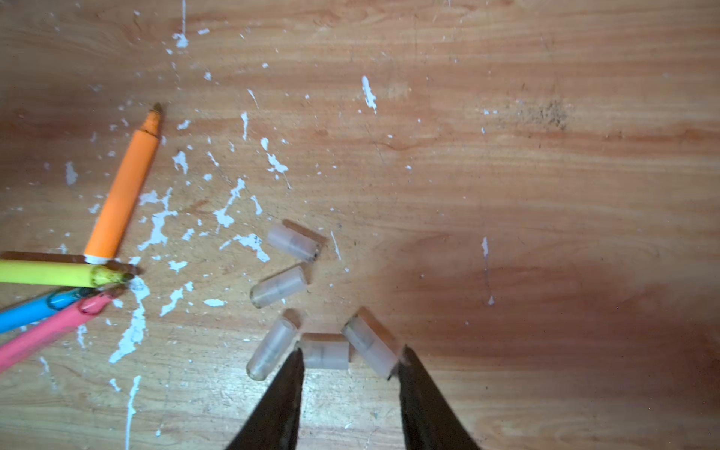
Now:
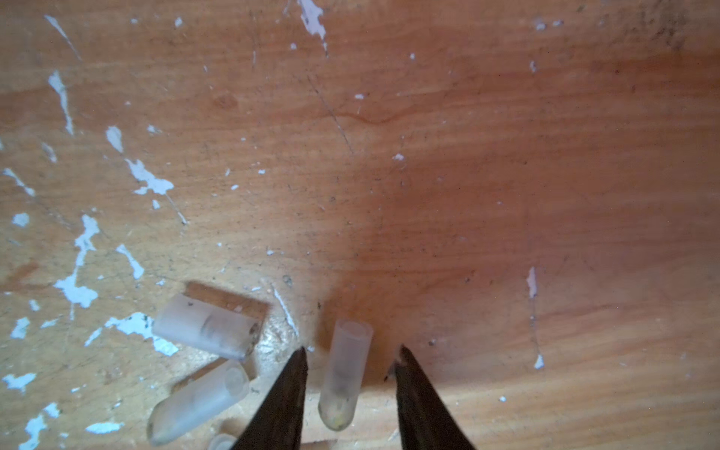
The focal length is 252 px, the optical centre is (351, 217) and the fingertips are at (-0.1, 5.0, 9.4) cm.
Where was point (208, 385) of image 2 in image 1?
[287, 274]
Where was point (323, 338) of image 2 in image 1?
[355, 264]
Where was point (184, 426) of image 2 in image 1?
[271, 295]
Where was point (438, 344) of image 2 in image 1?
[425, 278]
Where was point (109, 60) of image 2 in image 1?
[271, 109]
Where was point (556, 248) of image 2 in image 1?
[500, 227]
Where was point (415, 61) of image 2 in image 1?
[420, 122]
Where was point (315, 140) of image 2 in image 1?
[365, 154]
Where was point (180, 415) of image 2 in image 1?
[269, 288]
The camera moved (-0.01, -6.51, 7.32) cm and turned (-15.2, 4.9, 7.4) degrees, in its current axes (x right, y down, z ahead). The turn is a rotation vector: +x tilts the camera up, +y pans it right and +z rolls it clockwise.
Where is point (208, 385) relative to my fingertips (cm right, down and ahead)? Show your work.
Match in image 1: (287, 274)
Lens distortion: small
With the camera's turn undone = (287, 274) rotated by (15.2, -4.9, -7.4) degrees = (269, 216)
Parallax in y = 216 - 385 = -169 px
Pixels from centre = 216 - 217 = -1 px
Depth = (focal length * move down - pixels from centre * move ahead) / parallax = (252 * (-6.51) - (-1) * 7.32) / (-169) = (-1640.52 - (-7.32)) / (-169) = -1633.2 / (-169) = 9.7 cm
Right of the camera ≈ -5.5 cm
Down from the camera ≈ 6.0 cm
From the fingertips = (right, down, depth) - fingertips = (-5.5, 6.0, 9.7) - (-0.1, 5.0, 9.4) = (-5.4, 1.0, 0.3) cm
Is that point where the fingertips would close? no
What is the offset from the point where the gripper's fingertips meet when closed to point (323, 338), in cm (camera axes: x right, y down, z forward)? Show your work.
Match in image 1: (355, 264)
Lens distortion: small
With the camera's turn undone = (355, 264) rotated by (15.2, -4.9, -7.4) degrees = (335, 197)
Parallax in y = 197 - 338 = -141 px
Pixels from centre = 197 - 217 = -20 px
Depth = (focal length * move down - pixels from centre * move ahead) / parallax = (252 * (-6.51) - (-20) * 7.32) / (-141) = (-1640.52 - (-146.4)) / (-141) = -1494.12 / (-141) = 10.6 cm
Right of the camera ≈ -1.2 cm
Down from the camera ≈ 4.8 cm
From the fingertips = (right, down, depth) - fingertips = (-1.2, 4.8, 10.6) - (-0.1, 5.0, 9.4) = (-1.1, -0.2, 1.2) cm
Is that point where the fingertips would close? maybe
